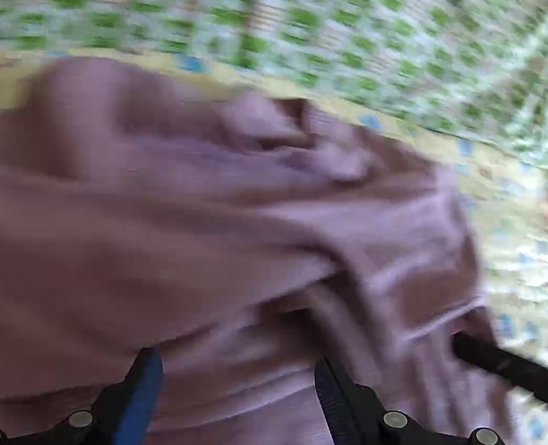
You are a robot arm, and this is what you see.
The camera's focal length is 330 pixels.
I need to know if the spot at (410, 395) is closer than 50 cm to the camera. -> Yes
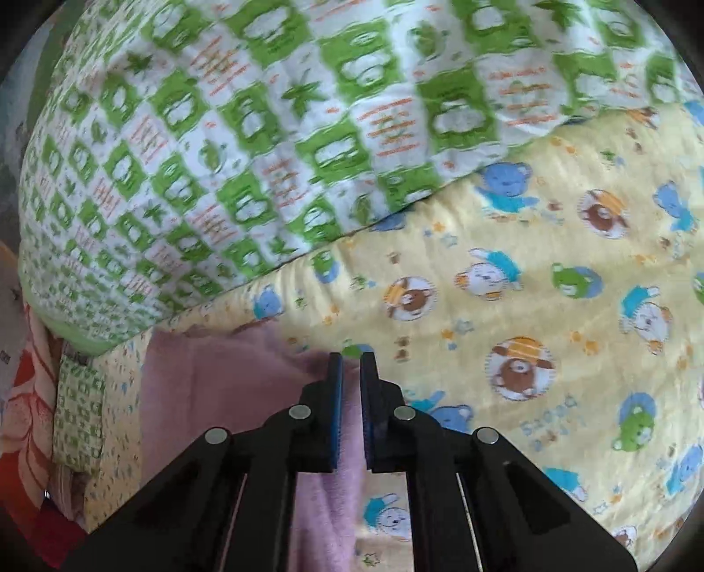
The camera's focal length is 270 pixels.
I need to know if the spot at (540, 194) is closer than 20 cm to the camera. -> Yes
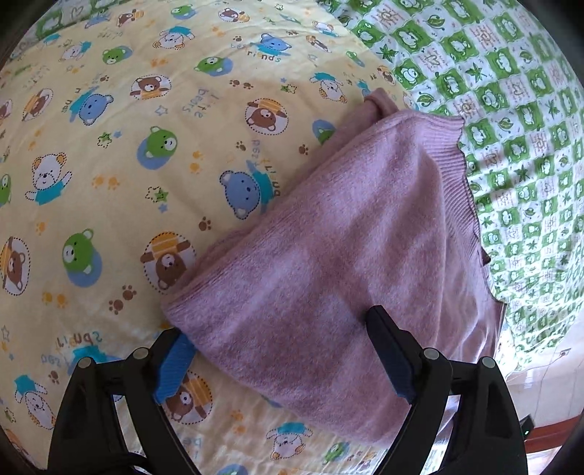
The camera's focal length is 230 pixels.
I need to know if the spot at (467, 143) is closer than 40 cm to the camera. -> Yes
